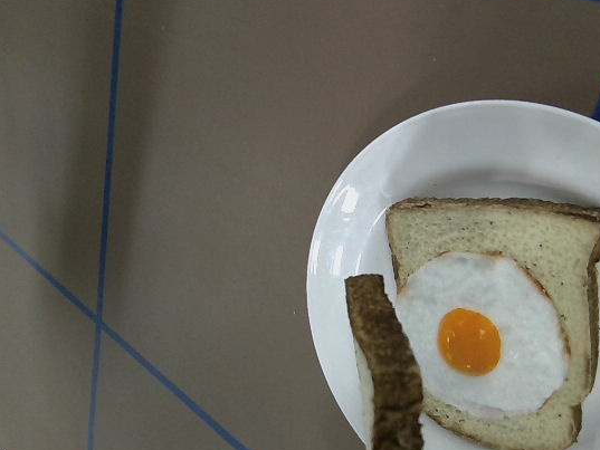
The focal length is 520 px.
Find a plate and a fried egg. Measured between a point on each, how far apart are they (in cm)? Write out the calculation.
Plate: pixel (476, 149), depth: about 25.1 cm
Fried egg: pixel (478, 319), depth: about 25.9 cm
Difference across the image: about 8.4 cm
Depth difference = 25.9 - 25.1 = 0.8 cm
Distance = sqrt(difference across the image^2 + depth difference^2) = sqrt(8.4^2 + 0.8^2) = 8.4 cm
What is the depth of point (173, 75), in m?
0.416
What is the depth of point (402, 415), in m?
0.110
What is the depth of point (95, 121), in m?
0.495
